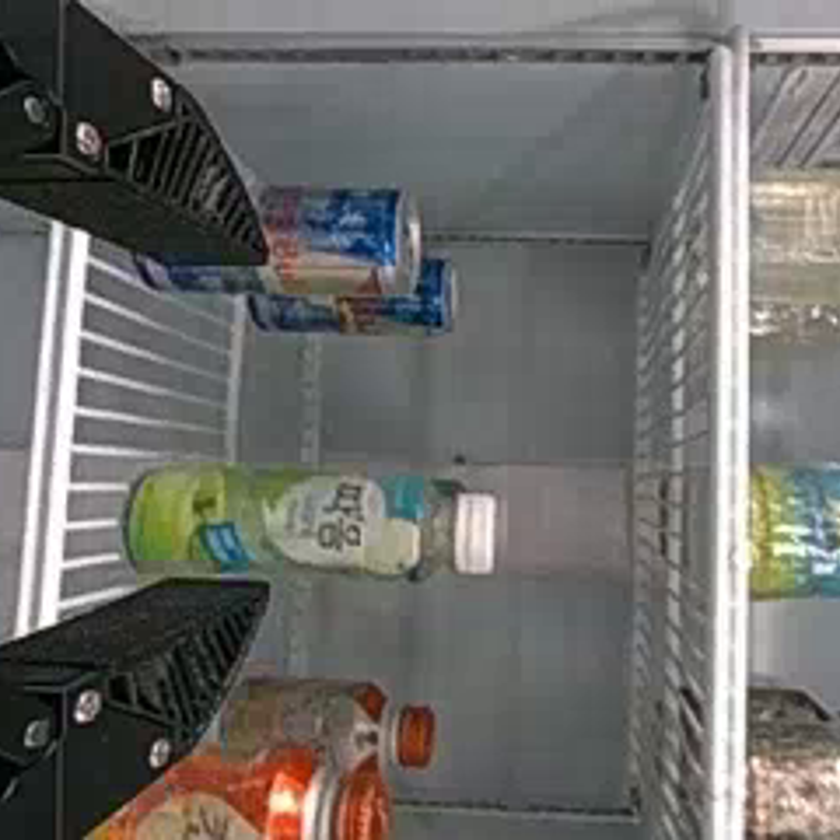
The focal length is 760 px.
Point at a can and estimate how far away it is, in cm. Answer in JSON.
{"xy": [341, 232], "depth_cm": 35.6}
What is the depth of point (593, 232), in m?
0.618
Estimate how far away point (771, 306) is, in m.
0.465
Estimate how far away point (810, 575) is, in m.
0.343
